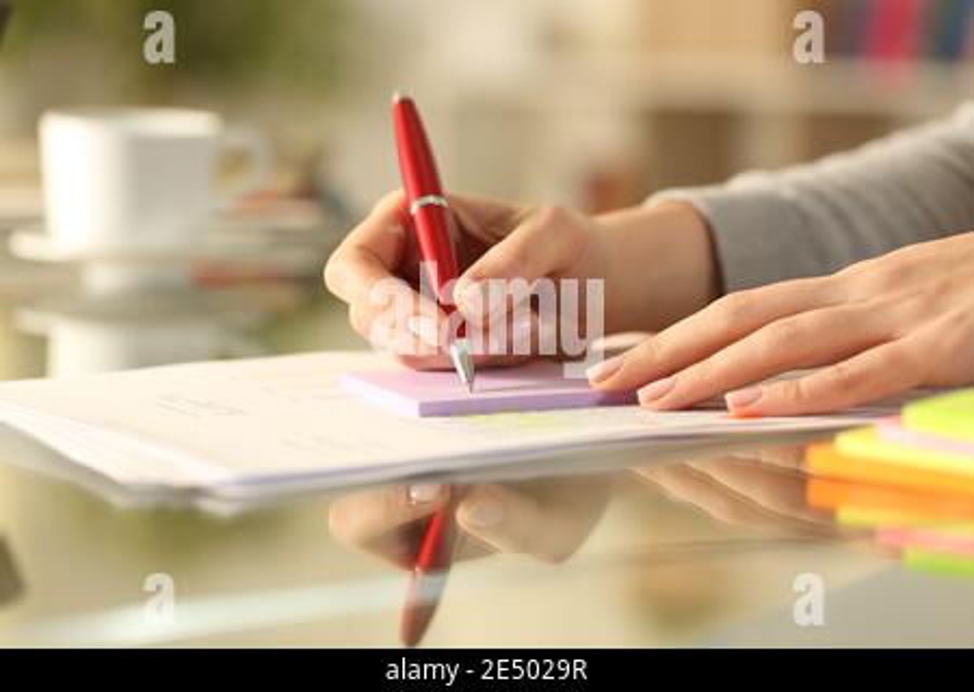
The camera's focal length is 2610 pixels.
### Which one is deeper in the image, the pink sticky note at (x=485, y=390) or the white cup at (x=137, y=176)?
Looks like the white cup.

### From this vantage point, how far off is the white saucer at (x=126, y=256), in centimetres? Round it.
The white saucer at (x=126, y=256) sits about 136 cm away.

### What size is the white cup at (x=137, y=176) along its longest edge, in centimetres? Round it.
Estimated 12 cm.

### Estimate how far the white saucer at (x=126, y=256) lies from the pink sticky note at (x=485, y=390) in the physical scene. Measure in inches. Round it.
Approximately 17 in.

